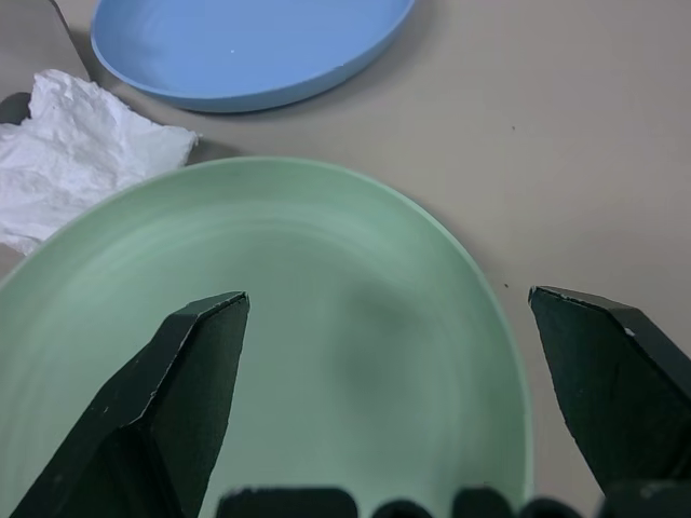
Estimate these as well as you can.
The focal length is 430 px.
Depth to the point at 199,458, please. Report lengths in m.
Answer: 0.073 m
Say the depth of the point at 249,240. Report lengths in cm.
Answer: 18.5 cm
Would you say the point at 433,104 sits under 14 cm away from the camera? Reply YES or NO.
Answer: NO
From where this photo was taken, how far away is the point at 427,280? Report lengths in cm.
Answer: 16.5 cm
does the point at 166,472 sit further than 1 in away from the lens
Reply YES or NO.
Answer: YES
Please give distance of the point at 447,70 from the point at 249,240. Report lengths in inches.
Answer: 5.4 in
